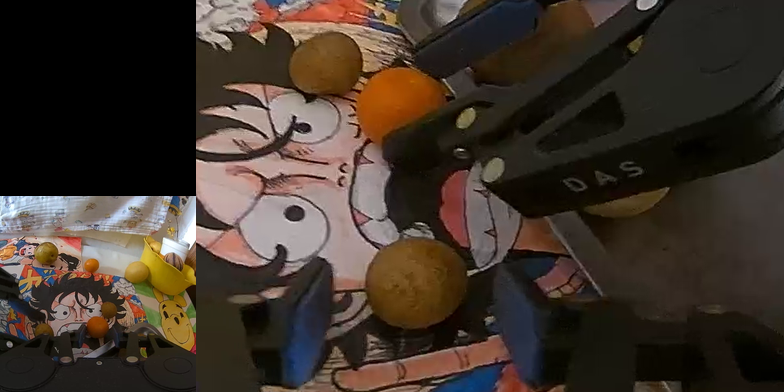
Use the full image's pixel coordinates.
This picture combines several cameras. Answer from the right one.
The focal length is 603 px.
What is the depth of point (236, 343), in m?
0.083
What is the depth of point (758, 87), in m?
0.101
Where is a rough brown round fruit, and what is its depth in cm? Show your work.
Position in the image: (416, 283)
Edge pixels: (365, 284), (467, 284)
Size in the image = 467 - 365 = 102 px
Physical size ≈ 2.9 cm
Depth = focal length · physical size / size in the image = 603 · 2.9 / 102 = 17.1 cm
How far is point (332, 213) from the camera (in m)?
0.199
